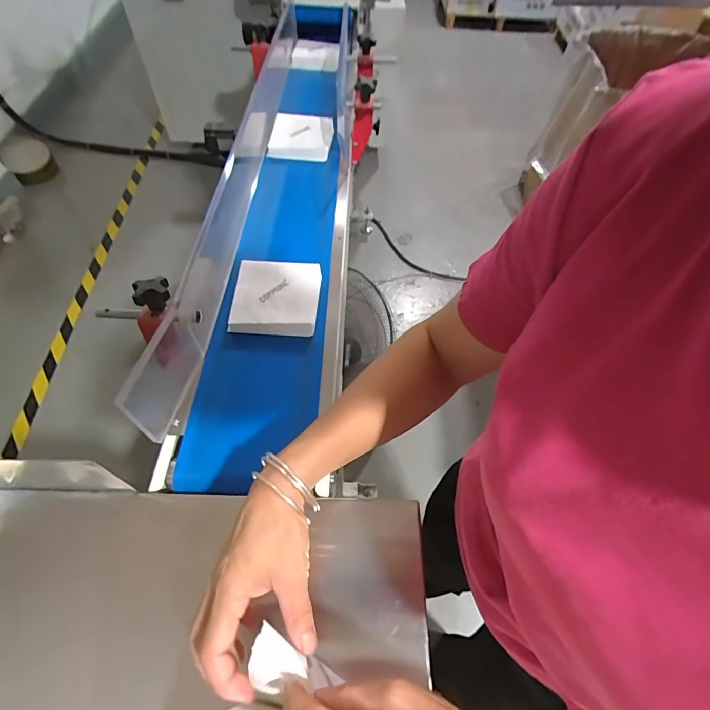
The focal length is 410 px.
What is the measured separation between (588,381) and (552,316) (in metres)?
0.040

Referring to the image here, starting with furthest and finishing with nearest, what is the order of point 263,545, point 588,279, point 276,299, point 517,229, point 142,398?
point 276,299, point 142,398, point 263,545, point 517,229, point 588,279

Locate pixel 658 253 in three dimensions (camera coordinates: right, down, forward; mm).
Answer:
(133, -44, 180)

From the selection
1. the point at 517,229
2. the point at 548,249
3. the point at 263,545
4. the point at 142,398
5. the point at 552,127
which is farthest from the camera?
the point at 552,127

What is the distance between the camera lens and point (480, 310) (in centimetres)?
31.9

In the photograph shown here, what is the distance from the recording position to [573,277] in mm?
212

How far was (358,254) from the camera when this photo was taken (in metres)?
1.905

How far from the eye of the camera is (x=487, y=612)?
37.6cm

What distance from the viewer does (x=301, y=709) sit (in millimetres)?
236

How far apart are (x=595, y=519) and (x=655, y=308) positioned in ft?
0.336

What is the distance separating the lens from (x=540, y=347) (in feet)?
0.734

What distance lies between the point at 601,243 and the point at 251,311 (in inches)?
17.85

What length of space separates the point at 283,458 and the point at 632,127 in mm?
303

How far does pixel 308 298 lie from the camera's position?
588 mm

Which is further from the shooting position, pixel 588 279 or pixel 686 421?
pixel 588 279

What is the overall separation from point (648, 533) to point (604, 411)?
55 millimetres

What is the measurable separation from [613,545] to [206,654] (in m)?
0.260

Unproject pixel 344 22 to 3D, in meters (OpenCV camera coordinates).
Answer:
(-0.025, -0.836, 1.035)

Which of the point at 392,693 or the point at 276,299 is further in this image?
the point at 276,299

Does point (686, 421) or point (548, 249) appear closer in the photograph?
point (686, 421)

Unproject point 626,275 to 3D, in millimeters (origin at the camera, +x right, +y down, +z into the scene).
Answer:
(125, -37, 190)

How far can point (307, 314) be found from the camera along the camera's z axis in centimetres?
56.5

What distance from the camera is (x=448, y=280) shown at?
1.811m
